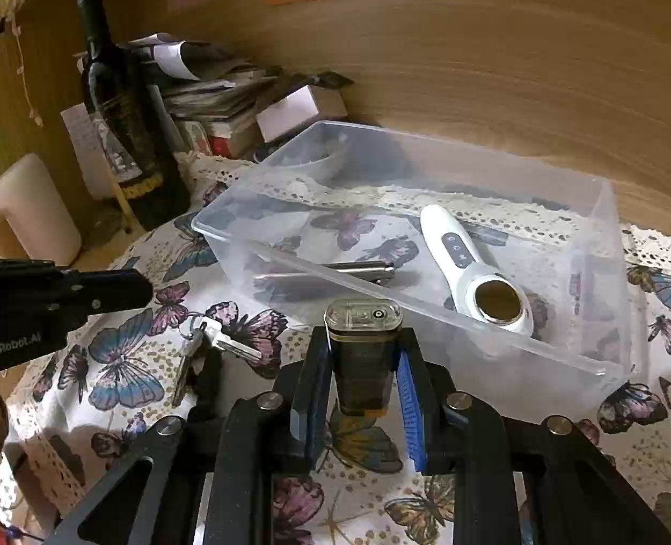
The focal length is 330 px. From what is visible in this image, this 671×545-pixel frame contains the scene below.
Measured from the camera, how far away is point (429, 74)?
27.9cm

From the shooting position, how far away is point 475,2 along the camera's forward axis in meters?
0.205

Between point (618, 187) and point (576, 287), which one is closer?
point (576, 287)

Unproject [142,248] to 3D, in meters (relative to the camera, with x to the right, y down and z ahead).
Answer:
(-0.206, -0.023, 0.311)

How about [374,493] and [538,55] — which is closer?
[374,493]

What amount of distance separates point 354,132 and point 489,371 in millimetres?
219

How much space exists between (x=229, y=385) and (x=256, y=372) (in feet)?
0.065

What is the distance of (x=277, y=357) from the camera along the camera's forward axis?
20.8 centimetres

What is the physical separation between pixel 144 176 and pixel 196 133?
0.073m

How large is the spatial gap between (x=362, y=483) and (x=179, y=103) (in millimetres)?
356

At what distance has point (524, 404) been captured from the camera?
152 millimetres

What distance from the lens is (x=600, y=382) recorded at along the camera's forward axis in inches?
4.02

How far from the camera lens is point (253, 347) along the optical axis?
0.706ft

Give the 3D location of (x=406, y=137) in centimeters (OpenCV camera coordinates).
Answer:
(5.6, -10.8, 24.5)

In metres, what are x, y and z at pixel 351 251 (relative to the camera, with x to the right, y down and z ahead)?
(0.013, -0.017, 0.268)

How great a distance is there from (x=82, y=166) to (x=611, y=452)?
622 millimetres

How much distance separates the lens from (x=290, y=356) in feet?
0.682

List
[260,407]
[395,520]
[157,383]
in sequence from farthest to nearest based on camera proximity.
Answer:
[157,383] > [395,520] > [260,407]

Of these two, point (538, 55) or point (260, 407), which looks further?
point (538, 55)

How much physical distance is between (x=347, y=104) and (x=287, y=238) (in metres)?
0.177

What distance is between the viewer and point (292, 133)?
315 mm

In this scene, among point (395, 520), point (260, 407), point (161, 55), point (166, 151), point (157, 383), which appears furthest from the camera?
point (166, 151)

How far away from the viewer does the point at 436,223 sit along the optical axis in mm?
248
